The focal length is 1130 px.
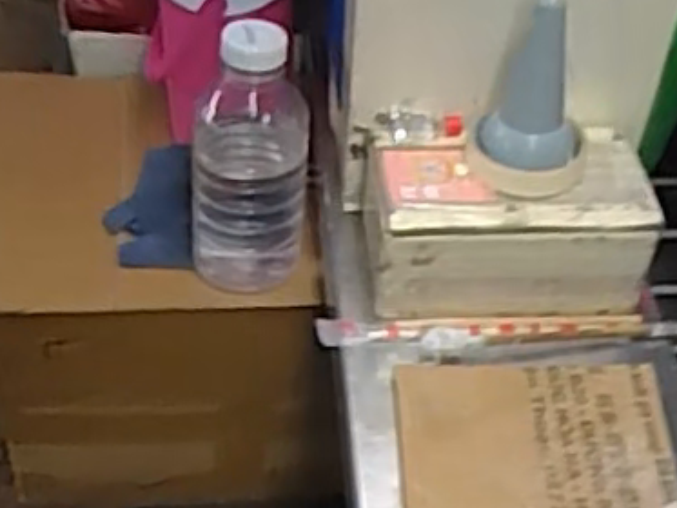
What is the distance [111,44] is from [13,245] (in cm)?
31.2

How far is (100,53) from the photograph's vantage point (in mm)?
1199

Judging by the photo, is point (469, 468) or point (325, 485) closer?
point (469, 468)

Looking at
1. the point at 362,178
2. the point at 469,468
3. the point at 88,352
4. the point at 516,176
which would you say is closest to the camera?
the point at 469,468

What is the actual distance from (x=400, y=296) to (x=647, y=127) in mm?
239

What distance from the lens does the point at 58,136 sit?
110.1 cm

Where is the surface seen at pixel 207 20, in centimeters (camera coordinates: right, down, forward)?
(-11.2, -19.9, 96.7)

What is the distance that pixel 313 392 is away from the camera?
103.7 cm

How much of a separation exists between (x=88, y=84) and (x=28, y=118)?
0.085 m

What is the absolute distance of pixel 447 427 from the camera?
75.7 cm

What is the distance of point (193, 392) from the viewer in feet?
3.388

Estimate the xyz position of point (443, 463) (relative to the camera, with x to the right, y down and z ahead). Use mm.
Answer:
(68, 136, 735)

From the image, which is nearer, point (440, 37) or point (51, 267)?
point (440, 37)

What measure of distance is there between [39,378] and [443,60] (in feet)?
1.524

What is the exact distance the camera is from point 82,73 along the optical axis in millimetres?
1222

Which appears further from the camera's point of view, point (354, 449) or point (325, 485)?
point (325, 485)

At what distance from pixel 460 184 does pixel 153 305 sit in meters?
0.302

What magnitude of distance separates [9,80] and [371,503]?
65.9 centimetres

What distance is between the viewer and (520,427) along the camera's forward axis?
755 mm

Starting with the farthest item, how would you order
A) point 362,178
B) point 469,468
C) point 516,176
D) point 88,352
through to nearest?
point 88,352
point 362,178
point 516,176
point 469,468

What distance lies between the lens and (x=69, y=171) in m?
1.065

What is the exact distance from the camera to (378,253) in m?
0.794

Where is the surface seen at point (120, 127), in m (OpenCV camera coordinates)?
(-0.218, -0.126, 1.127)
